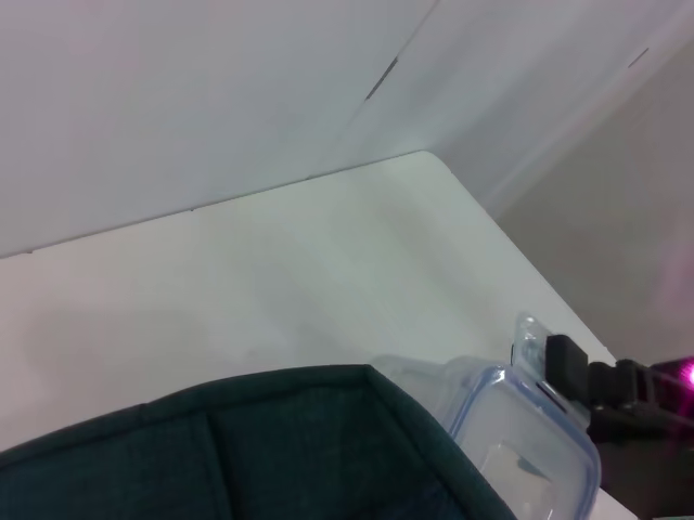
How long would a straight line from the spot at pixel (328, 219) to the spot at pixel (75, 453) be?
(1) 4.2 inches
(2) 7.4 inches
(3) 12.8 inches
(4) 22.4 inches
(3) 12.8 inches
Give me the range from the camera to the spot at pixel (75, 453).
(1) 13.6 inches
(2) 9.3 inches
(1) 13.6 inches
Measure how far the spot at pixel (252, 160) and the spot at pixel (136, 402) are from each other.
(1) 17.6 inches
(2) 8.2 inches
(2) 8.2 inches
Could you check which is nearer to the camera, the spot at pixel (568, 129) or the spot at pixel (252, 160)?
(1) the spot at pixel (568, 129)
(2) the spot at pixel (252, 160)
(2) the spot at pixel (252, 160)
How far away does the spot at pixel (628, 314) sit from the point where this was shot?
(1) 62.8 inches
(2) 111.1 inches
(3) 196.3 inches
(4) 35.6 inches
(1) 62.8 inches
